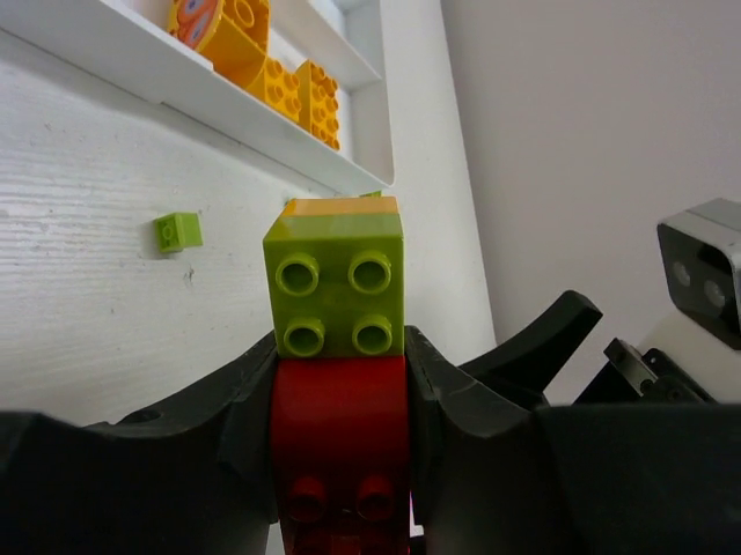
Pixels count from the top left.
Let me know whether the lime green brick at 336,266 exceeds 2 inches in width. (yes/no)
No.

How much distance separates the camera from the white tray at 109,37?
6.7 inches.

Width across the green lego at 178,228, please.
0.8 inches.

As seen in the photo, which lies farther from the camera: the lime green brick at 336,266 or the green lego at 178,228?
The green lego.

